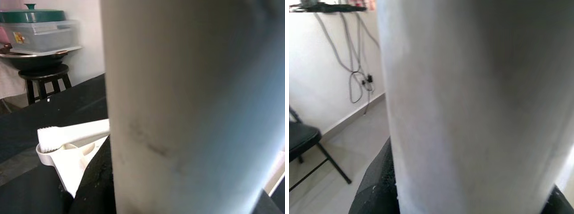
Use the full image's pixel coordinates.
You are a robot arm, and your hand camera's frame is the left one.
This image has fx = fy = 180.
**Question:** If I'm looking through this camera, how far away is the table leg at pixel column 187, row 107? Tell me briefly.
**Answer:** The depth is 1.9 in.

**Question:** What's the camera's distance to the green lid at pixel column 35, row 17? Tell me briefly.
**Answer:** Somewhere near 31.4 in.

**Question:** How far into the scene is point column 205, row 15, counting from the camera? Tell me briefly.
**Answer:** It's 1.6 in away.

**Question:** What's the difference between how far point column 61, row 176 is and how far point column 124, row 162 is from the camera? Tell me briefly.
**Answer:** Looks like 10.9 in.

